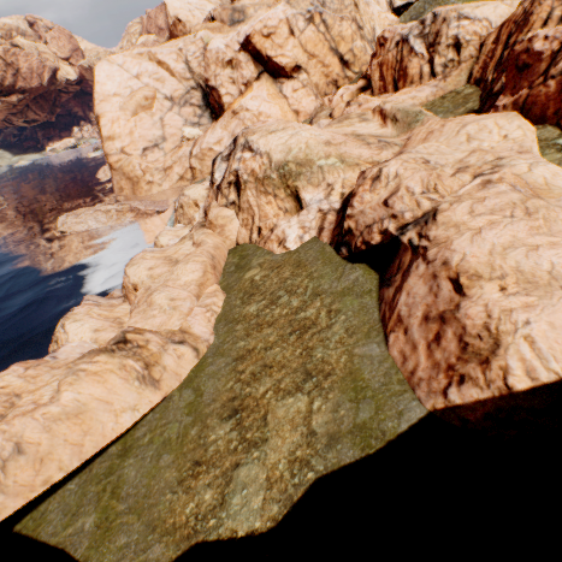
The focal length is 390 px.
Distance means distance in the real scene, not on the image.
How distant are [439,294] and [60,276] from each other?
34483 mm

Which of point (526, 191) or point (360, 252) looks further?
point (360, 252)

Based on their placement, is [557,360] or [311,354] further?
[311,354]

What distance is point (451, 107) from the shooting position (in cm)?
3104

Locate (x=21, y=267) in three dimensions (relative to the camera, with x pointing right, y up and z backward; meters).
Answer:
(-26.36, 1.45, -39.73)

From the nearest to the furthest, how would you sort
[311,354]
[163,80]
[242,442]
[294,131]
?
[242,442] < [311,354] < [294,131] < [163,80]

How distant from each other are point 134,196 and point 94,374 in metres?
47.0

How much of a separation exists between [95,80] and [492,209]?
6601cm

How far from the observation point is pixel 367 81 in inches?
1905

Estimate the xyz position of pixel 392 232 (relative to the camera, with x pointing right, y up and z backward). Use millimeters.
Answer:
(4666, 2032, -15821)

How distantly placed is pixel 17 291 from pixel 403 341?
1371 inches

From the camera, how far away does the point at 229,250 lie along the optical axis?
2818 cm

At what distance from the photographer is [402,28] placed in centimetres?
4436

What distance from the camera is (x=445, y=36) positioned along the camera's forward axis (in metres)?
37.8

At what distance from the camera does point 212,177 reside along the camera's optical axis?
3110 centimetres

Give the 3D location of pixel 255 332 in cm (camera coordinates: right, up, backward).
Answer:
(-116, -236, -1818)

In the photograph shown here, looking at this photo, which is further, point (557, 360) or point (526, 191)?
point (526, 191)

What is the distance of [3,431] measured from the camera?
42.1ft

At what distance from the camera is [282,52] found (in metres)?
54.7

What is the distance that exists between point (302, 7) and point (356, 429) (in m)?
62.0

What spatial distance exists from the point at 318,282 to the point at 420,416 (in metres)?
9.04

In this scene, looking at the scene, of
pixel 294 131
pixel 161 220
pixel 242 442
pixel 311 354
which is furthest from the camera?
pixel 161 220

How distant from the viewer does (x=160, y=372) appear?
16953mm
